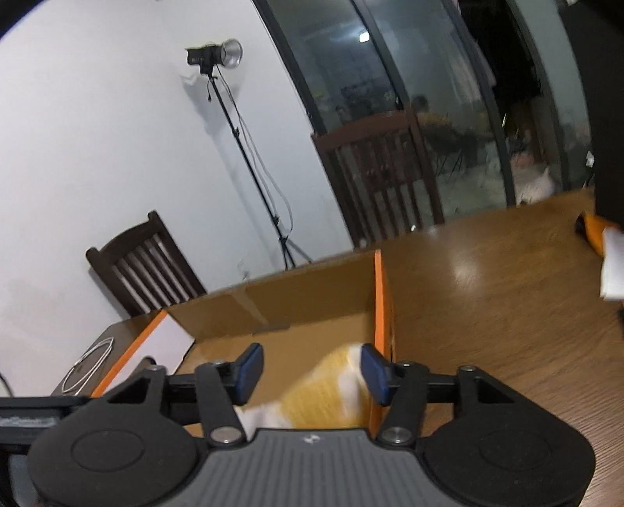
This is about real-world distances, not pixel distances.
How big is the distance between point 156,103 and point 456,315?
62.78 inches

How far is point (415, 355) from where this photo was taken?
9.46 inches

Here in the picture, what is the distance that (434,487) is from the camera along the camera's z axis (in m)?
0.039

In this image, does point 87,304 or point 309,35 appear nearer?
point 87,304

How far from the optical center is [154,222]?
3.231 feet

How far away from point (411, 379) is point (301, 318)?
267mm

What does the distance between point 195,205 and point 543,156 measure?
3070 millimetres

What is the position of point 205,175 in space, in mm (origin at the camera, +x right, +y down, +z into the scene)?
(-602, -595, 1466)

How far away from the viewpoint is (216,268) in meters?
1.389

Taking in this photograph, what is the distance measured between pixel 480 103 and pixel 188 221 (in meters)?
1.866

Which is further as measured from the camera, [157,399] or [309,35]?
[309,35]

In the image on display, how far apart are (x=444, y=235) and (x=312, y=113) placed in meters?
1.506

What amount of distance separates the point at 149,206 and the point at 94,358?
2.317 ft

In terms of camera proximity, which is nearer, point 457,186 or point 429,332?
point 429,332

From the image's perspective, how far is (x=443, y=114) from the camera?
1.470 m

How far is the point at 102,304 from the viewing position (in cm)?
72.8

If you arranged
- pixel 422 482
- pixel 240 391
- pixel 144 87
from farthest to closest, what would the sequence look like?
1. pixel 144 87
2. pixel 240 391
3. pixel 422 482

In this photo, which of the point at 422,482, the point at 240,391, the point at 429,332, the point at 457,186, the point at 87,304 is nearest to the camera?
the point at 422,482

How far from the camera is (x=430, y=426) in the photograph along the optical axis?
0.172 m

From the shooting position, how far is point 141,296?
0.810 meters

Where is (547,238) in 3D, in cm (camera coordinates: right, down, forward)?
(31.1, -5.7, 28.8)

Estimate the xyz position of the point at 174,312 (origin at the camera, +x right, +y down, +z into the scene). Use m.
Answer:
(-0.204, 0.046, 0.392)

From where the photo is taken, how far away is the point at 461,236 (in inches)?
15.17
